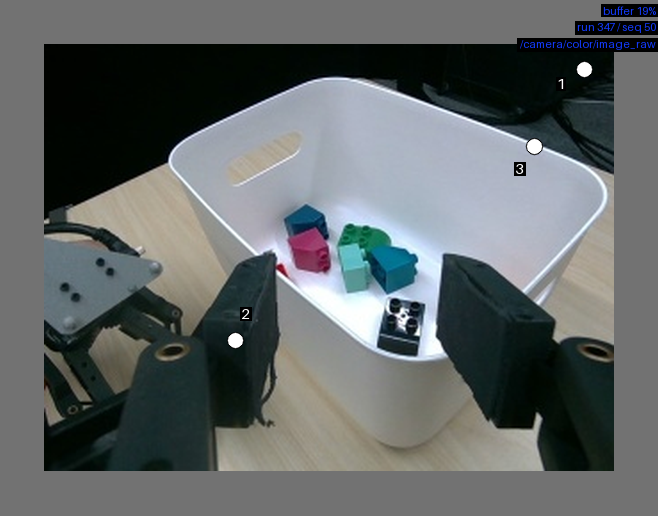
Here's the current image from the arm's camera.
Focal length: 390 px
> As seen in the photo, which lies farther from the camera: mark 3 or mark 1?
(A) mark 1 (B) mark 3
A
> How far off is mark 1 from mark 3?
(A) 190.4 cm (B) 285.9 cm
A
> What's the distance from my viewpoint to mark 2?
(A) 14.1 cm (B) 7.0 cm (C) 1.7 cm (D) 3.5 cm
B
